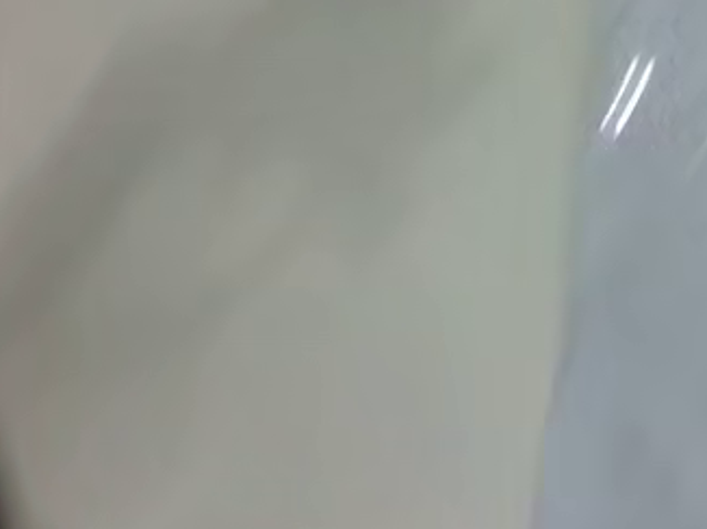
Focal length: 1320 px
Range to the surface at (148, 70)?
Depth: 502 millimeters.
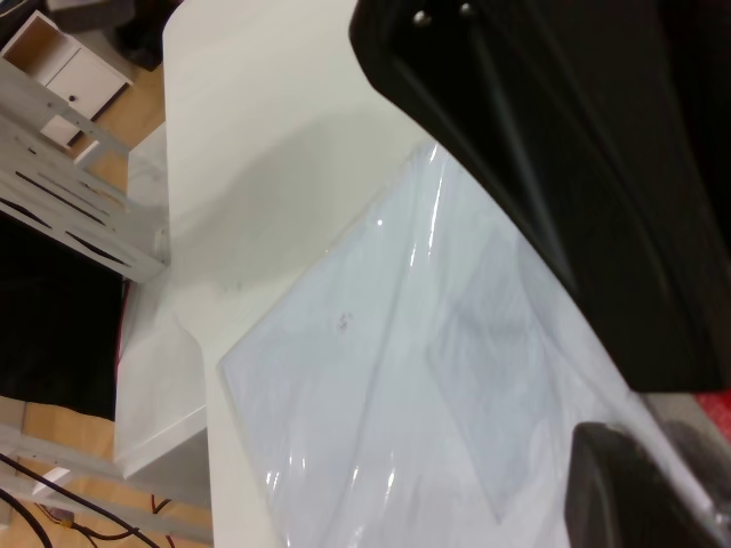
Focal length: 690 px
Range to the surface at (233, 283)?
Depth: 435 millimeters.
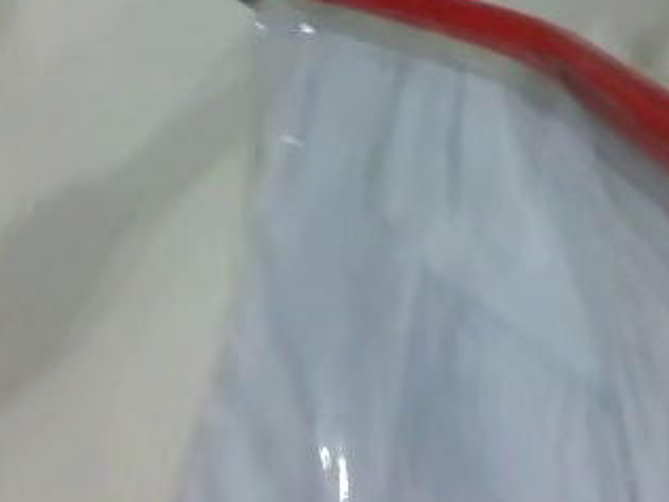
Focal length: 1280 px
Range to the surface at (397, 332)?
Depth: 386 millimeters.
